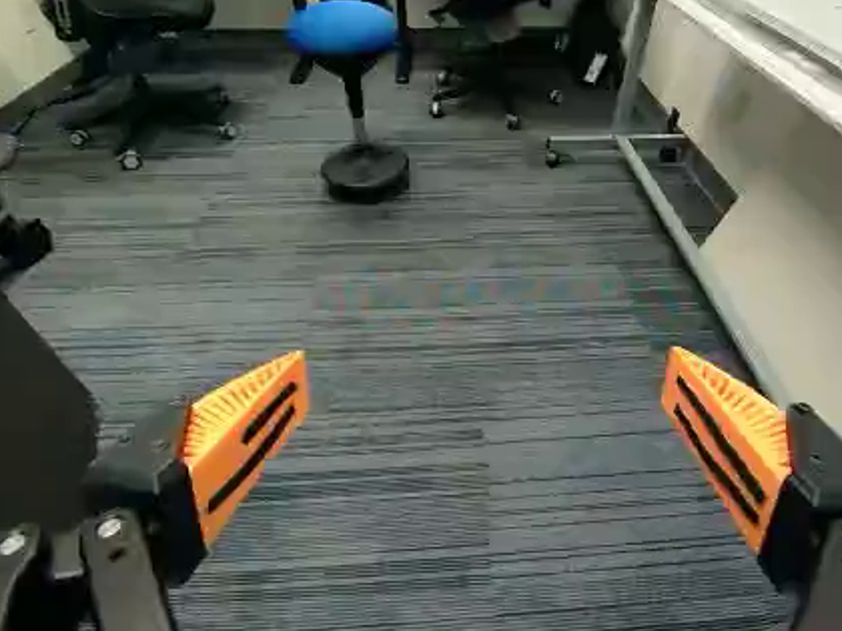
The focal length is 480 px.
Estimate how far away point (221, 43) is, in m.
2.840
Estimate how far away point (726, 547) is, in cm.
89.1
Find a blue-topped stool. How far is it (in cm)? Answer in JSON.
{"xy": [343, 35], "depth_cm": 132.5}
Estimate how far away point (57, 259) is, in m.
1.449
